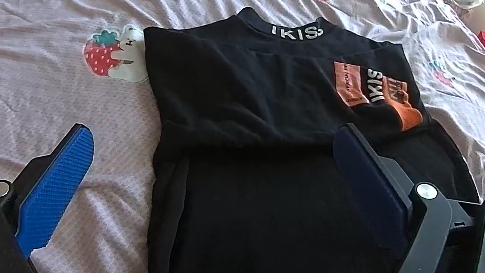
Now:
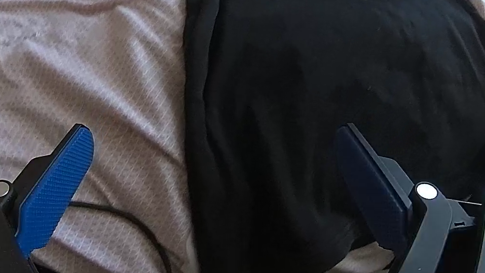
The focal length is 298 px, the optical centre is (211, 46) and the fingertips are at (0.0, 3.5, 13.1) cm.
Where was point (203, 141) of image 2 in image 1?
out of view
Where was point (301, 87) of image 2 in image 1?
out of view
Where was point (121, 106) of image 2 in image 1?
out of view
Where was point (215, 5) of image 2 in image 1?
[181, 204]
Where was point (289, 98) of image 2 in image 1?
out of view
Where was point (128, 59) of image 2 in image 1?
[96, 257]
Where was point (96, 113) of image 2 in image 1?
out of view
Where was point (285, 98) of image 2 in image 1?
out of view
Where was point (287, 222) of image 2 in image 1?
out of view
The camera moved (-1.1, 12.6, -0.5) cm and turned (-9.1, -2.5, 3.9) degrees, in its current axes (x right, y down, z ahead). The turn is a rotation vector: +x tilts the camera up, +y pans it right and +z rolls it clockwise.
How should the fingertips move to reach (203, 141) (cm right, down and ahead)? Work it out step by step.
In image 1: out of view, so can't triangulate
Depth by eye: about 17.8 cm
Right of the camera = (x - centre x) * depth / focal length = (203 - 211) * 17.8 / 298 = -0.5 cm
Down from the camera = (y - centre y) * depth / focal length = (141 - 46) * 17.8 / 298 = 5.7 cm
From the fingertips = (right, down, depth) - fingertips = (-0.5, 5.7, 17.8) - (0.0, 3.5, 13.1) = (-0.5, 2.2, 4.7) cm
Is that point where the fingertips would close? no
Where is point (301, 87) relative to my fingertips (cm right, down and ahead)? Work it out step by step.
In image 1: out of view, so can't triangulate
Depth by eye: about 20.5 cm
Right of the camera: about 6.4 cm
Down from the camera: about 2.9 cm
From the fingertips = (right, down, depth) - fingertips = (6.4, 2.9, 20.5) - (0.0, 3.5, 13.1) = (6.4, -0.6, 7.4) cm
Is that point where the fingertips would close? no
